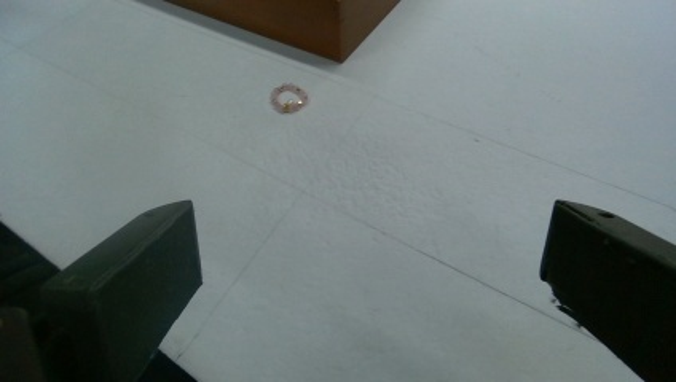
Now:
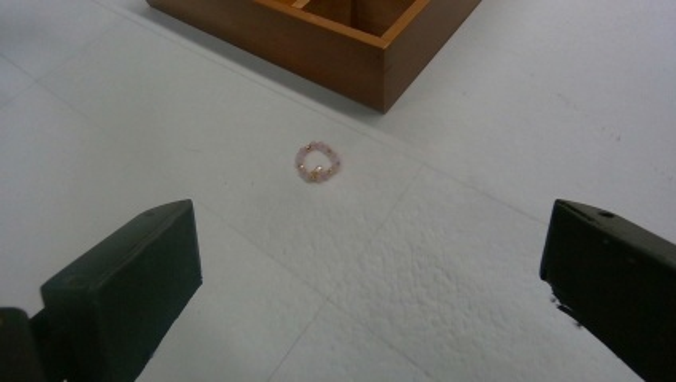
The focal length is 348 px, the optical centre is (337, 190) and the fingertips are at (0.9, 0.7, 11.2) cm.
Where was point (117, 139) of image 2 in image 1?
[107, 91]
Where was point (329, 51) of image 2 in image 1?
[294, 10]
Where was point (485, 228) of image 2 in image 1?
[423, 136]
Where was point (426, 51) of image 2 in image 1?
[373, 15]
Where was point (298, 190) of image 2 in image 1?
[274, 119]
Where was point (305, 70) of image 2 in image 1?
[274, 32]
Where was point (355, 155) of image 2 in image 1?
[319, 93]
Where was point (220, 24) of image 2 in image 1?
out of view
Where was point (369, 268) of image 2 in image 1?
[334, 168]
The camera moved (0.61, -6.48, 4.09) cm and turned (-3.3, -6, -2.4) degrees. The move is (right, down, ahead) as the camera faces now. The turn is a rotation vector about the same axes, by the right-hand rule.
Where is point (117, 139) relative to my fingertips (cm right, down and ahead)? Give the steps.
In image 1: (107, 91)
Lens distortion: small
Corrected for the turn = (107, 91) rotated by (3.3, 6, 2.4) degrees = (157, 67)
Shift in y = 67 - 139 = -72 px
Pixels from centre = 67 - 190 = -123 px
Depth = (focal length * move down - pixels from centre * move ahead) / shift = (348 * (-6.48) - (-123) * 4.09) / (-72) = (-2255.04 - (-503.07)) / (-72) = -1751.97 / (-72) = 24.3 cm
Right of the camera: about -15.5 cm
Down from the camera: about -3.6 cm
From the fingertips = (right, down, depth) - fingertips = (-15.5, -3.6, 24.3) - (0.9, 0.7, 11.2) = (-16.4, -4.3, 13.1) cm
Between the fingers? no
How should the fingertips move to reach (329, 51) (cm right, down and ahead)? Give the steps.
In image 1: (294, 10)
Lens distortion: small
Corrected for the turn = (294, 10) rotated by (3.3, 6, 2.4) degrees = (338, -16)
Shift in y = -16 - 51 = -67 px
Pixels from centre = -16 - 190 = -206 px
Depth = (focal length * move down - pixels from centre * move ahead) / shift = (348 * (-6.48) - (-206) * 4.09) / (-67) = (-2255.04 - (-842.54)) / (-67) = -1412.5 / (-67) = 21.1 cm
Right of the camera = (x - centre x) * depth / focal length = (329 - 337) * 21.1 / 348 = -0.5 cm
Down from the camera = (y - centre y) * depth / focal length = (51 - 190) * 21.1 / 348 = -8.4 cm
From the fingertips = (right, down, depth) - fingertips = (-0.5, -8.4, 21.1) - (0.9, 0.7, 11.2) = (-1.4, -9.1, 9.9) cm
Between the fingers? no
